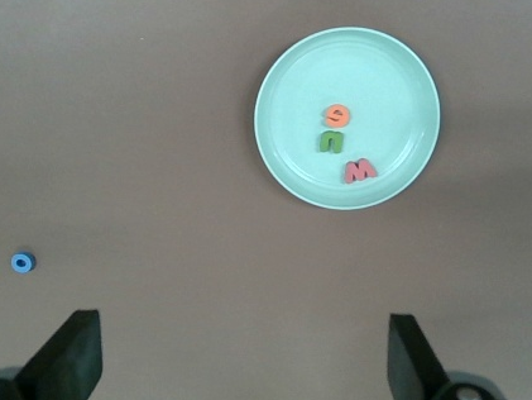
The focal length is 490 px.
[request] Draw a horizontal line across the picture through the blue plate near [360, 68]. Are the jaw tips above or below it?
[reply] below
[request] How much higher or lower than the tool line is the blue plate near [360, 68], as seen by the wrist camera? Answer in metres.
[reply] 0.100 m up
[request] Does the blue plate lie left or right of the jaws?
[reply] right
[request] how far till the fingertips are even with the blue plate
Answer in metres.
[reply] 0.378 m
